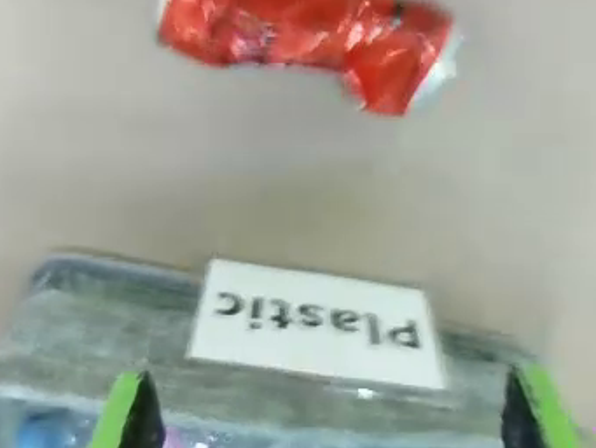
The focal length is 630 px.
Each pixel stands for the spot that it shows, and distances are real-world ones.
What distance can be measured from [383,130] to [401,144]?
0.037 ft

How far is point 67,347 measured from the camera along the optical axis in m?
0.24

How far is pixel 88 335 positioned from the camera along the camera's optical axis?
247 mm

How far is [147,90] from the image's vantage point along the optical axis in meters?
0.30

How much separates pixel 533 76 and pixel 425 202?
85 millimetres

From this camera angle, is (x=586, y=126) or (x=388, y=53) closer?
(x=388, y=53)

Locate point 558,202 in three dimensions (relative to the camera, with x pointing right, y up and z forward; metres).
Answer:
(0.137, 0.011, 0.314)

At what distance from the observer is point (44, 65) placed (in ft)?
0.95

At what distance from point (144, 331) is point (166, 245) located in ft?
0.21

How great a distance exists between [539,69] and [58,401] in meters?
0.27

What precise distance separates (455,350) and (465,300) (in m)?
0.03

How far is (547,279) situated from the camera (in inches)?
12.74

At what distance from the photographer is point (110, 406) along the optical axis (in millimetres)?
123

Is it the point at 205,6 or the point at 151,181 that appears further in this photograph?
the point at 151,181

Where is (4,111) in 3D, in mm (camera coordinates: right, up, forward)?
(-150, 57, 295)

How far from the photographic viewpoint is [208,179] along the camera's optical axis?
0.31 meters

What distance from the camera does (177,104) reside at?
11.73 inches

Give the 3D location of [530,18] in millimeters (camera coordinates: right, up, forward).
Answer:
(116, 103, 291)

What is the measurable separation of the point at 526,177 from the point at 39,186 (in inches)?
9.85

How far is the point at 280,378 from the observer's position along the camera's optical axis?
0.25m

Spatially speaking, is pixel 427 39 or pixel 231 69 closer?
pixel 427 39
